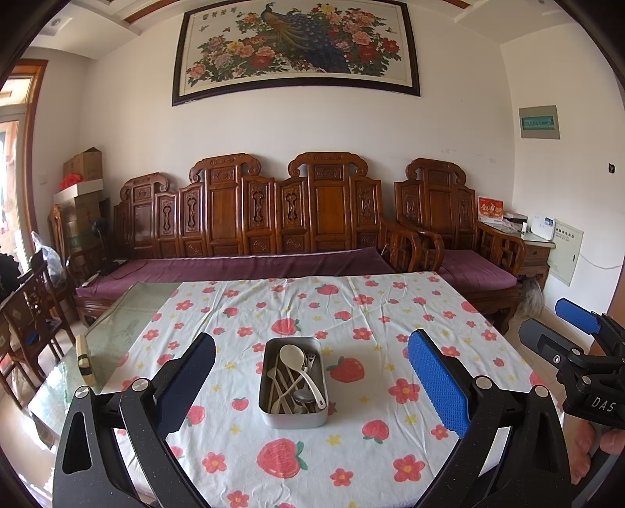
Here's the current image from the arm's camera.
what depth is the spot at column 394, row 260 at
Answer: around 129.2 cm
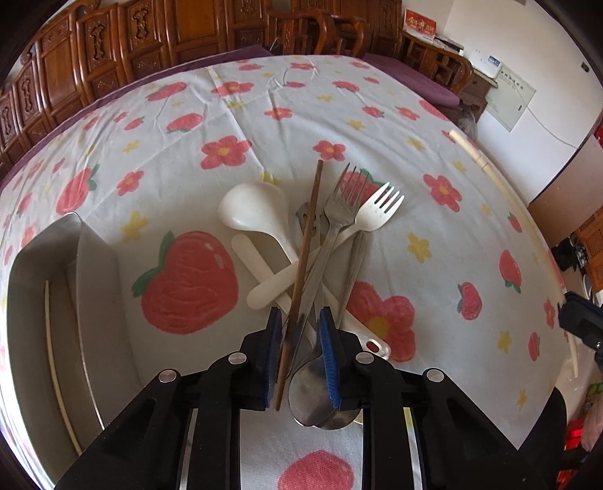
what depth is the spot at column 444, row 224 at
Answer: around 20.0 cm
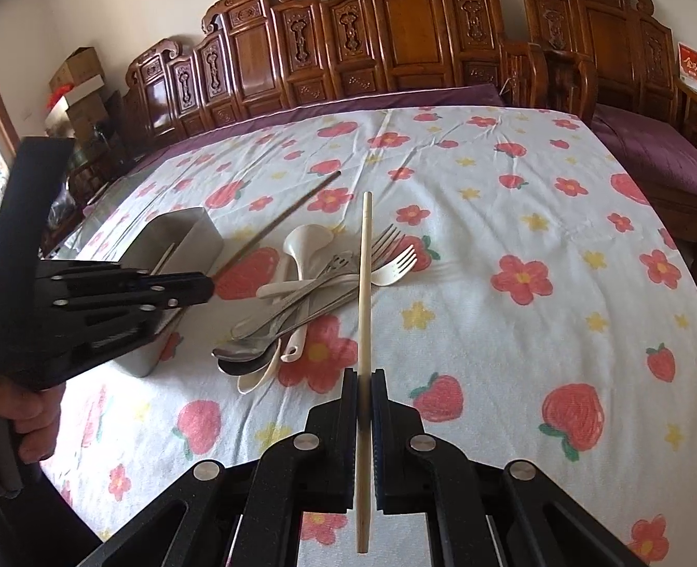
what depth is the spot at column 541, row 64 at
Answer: around 47.7 cm
